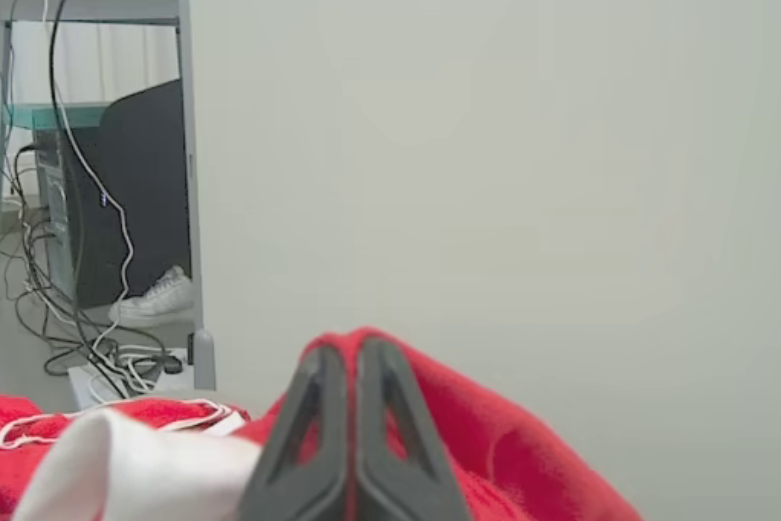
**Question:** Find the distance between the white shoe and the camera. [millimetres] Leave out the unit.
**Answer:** 1901

